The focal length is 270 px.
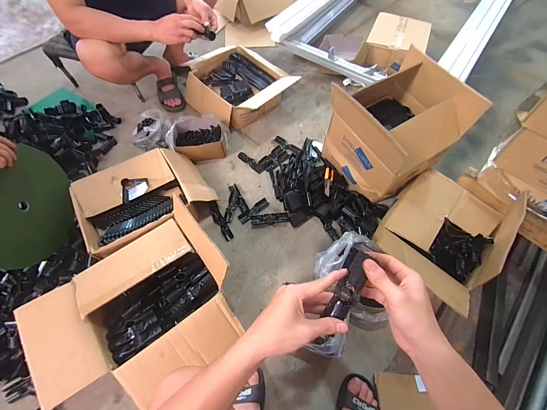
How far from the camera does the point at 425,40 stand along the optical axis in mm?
1301

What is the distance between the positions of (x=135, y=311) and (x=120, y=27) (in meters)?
0.91

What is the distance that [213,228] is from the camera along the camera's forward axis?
95.5 cm

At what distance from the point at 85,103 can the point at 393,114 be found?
132.3 centimetres

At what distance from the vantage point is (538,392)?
2.300 feet

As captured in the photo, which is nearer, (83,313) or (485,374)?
(83,313)

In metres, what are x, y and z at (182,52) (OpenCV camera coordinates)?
(-0.444, -0.744, 1.295)

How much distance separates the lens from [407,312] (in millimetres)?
342

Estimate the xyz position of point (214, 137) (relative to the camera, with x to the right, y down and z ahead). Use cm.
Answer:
(-24.8, -28.4, 111.3)

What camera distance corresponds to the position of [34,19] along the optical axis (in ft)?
5.08

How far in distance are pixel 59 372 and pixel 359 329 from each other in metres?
0.78

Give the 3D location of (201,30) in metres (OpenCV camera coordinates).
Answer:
(-0.254, -0.614, 0.937)

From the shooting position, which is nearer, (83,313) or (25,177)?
(83,313)

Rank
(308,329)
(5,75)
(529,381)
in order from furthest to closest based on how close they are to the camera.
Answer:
(5,75)
(529,381)
(308,329)

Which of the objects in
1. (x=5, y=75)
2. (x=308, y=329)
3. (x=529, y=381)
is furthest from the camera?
(x=5, y=75)

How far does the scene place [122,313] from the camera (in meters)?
0.76

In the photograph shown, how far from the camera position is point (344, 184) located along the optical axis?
3.485ft

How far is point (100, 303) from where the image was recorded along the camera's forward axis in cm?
68.0

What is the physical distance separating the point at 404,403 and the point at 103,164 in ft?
4.32

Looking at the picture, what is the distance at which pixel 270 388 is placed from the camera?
2.401 feet

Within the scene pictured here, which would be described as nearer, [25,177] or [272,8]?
[25,177]

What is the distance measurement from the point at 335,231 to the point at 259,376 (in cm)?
50.8

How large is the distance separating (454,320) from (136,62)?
55.48 inches
